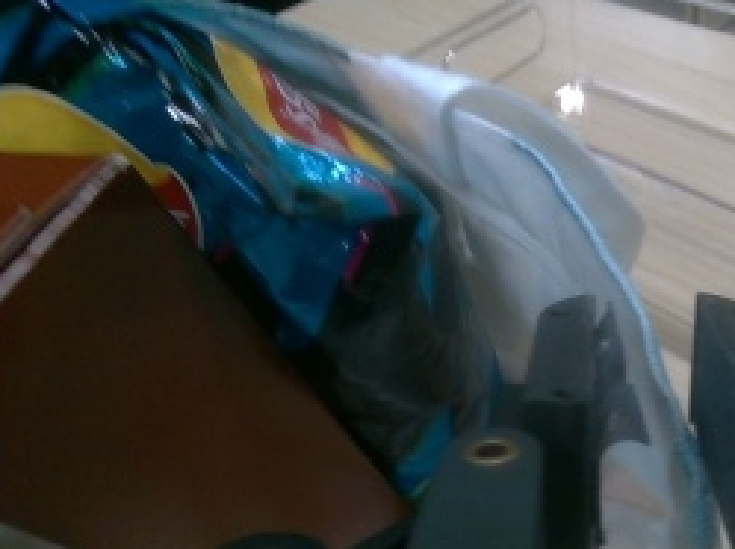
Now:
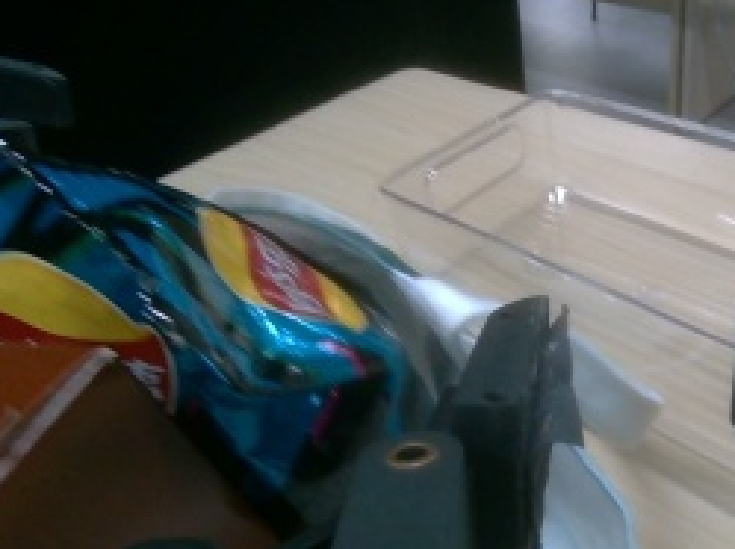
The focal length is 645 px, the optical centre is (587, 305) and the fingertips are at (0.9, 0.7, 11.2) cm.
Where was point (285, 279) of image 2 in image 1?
[307, 119]
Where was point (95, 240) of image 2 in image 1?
[106, 59]
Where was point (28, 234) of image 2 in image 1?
[27, 66]
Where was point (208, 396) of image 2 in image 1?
[236, 230]
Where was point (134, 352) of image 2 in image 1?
[156, 192]
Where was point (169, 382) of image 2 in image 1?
[195, 226]
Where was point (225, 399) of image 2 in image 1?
[255, 227]
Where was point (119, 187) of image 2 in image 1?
[121, 2]
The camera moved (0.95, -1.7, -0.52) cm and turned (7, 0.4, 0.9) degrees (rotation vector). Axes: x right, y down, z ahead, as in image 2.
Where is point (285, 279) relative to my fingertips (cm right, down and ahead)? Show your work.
In image 1: (307, 119)
Lens distortion: small
With the camera's turn undone = (307, 119) rotated by (-7, -0.4, -0.9) degrees = (307, 206)
Shift in y = 206 - 279 = -73 px
Pixels from centre = 206 - 305 = -99 px
Depth = (focal length · move down - pixels from centre · move ahead) / shift = (645 · (-1.7) - (-99) · (-0.52)) / (-73) = (-1096.5 - 51.48) / (-73) = -1147.98 / (-73) = 15.7 cm
Right of the camera = (x - centre x) · depth / focal length = (285 - 587) · 15.7 / 645 = -7.4 cm
Down from the camera = (y - centre y) · depth / focal length = (279 - 305) · 15.7 / 645 = -0.6 cm
From the fingertips = (right, down, depth) - fingertips = (-7.4, -0.6, 15.7) - (0.9, 0.7, 11.2) = (-8.3, -1.3, 4.5) cm
Between the fingers? no
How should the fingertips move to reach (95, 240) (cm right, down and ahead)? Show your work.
In image 1: (106, 59)
Lens distortion: small
With the camera's turn undone = (106, 59) rotated by (-7, -0.4, -0.9) degrees = (114, 152)
Shift in y = 152 - 240 = -88 px
Pixels from centre = 152 - 305 = -153 px
Depth = (focal length · move down - pixels from centre · move ahead) / shift = (645 · (-1.7) - (-153) · (-0.52)) / (-88) = (-1096.5 - 79.56) / (-88) = -1176.06 / (-88) = 13.4 cm
Right of the camera = (x - centre x) · depth / focal length = (95 - 587) · 13.4 / 645 = -10.2 cm
Down from the camera = (y - centre y) · depth / focal length = (240 - 305) · 13.4 / 645 = -1.4 cm
From the fingertips = (right, down, depth) - fingertips = (-10.2, -1.4, 13.4) - (0.9, 0.7, 11.2) = (-11.1, -2.1, 2.2) cm
Between the fingers? no
